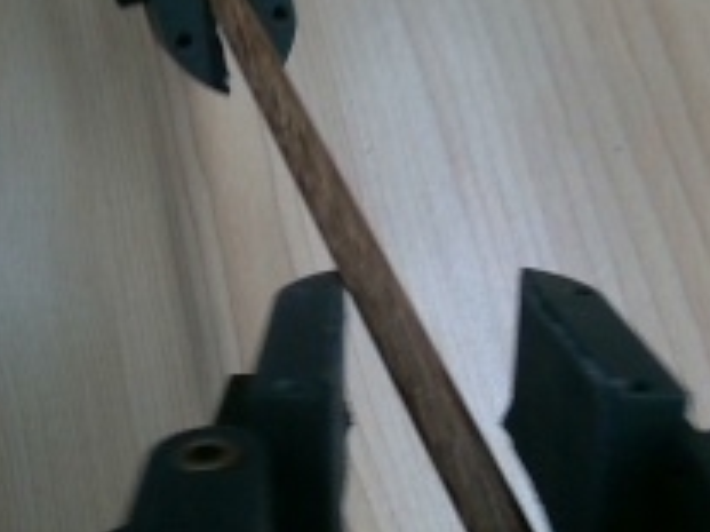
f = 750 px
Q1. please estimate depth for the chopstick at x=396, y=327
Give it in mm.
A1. About 90 millimetres.

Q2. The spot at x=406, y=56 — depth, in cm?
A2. About 21.6 centimetres.

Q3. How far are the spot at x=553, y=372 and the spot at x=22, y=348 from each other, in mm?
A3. About 146 millimetres.

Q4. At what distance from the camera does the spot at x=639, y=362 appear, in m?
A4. About 0.079 metres.

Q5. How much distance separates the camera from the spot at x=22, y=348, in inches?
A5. About 7.3 inches.

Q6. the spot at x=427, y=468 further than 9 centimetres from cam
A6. Yes.

